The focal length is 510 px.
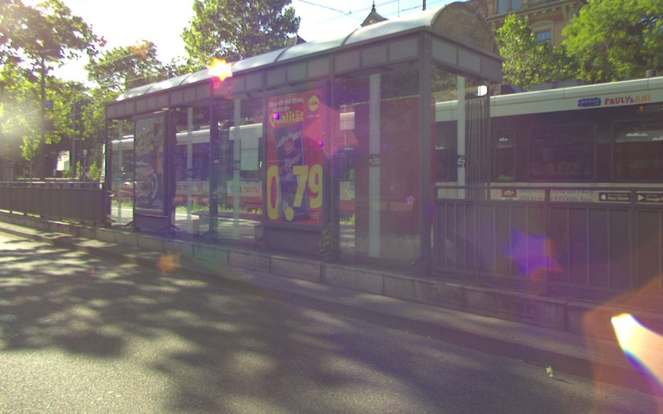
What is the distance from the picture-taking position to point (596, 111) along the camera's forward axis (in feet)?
33.7

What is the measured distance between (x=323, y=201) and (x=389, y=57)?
1876 mm

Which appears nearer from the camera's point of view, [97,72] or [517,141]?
[517,141]

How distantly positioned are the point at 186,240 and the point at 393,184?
4.26 m

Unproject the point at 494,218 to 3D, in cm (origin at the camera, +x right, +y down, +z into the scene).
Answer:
(154, 11, 472)

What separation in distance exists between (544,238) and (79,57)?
20.1 metres

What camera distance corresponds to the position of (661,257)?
12.3ft

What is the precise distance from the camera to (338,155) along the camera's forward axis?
6.30 meters

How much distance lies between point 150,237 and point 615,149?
30.5ft

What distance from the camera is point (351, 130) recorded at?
6.17 metres

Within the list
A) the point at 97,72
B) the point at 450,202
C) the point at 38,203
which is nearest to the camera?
the point at 450,202

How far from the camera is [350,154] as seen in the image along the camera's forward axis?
6.16m

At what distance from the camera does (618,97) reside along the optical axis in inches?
390

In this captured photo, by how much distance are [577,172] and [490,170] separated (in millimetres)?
7926

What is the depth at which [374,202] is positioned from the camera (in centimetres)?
589

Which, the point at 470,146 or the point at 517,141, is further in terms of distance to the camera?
the point at 517,141

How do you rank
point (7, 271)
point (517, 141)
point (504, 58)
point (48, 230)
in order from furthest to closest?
1. point (48, 230)
2. point (517, 141)
3. point (7, 271)
4. point (504, 58)

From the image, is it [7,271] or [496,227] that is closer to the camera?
[496,227]

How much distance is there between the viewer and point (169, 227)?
9207mm

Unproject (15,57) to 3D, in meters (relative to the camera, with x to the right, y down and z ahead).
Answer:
(-12.15, -5.67, 20.10)

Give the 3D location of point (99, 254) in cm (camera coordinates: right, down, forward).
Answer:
(-423, 83, 973)

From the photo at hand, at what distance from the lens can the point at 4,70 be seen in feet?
66.1

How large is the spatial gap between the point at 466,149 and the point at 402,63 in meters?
1.27
